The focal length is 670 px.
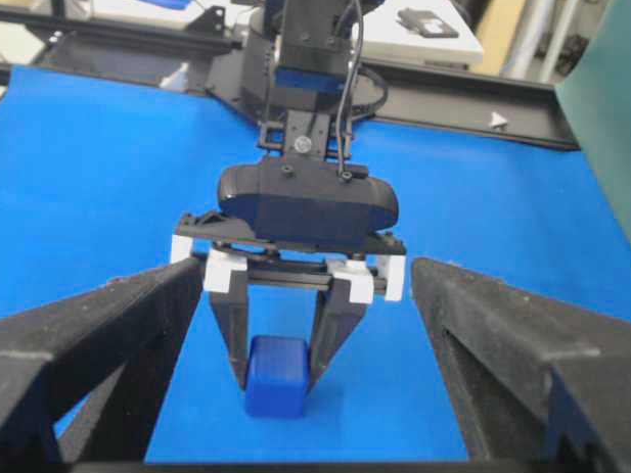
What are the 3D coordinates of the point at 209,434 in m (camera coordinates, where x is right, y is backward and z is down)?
(-0.070, -0.436, 0.131)

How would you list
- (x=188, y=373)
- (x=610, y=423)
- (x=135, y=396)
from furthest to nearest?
(x=188, y=373) > (x=135, y=396) > (x=610, y=423)

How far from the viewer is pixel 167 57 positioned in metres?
0.868

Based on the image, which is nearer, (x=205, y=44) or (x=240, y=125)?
(x=240, y=125)

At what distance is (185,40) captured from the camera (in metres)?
0.895

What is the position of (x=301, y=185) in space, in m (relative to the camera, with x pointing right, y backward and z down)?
(-0.007, -0.331, -0.025)

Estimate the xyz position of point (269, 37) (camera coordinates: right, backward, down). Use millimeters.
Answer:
(-51, -743, -222)

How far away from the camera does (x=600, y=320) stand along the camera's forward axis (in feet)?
0.335

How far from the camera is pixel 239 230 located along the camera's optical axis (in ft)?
1.216

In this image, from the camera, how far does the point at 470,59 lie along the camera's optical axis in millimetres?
1185

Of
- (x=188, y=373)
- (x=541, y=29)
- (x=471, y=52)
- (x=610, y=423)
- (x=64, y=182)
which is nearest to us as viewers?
(x=610, y=423)

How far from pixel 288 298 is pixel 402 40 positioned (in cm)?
74.8

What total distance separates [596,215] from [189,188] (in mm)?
437

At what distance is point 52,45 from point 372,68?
0.420m

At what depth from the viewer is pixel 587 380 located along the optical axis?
0.266 ft

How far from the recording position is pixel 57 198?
59.6 cm

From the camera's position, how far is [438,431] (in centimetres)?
47.3

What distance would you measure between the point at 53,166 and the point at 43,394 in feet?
1.959

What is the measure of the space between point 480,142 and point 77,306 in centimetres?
75.0

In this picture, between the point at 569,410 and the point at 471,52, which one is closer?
the point at 569,410

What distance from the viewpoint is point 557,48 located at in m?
2.374

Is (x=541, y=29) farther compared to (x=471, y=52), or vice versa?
(x=541, y=29)

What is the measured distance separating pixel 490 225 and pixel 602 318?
589 millimetres
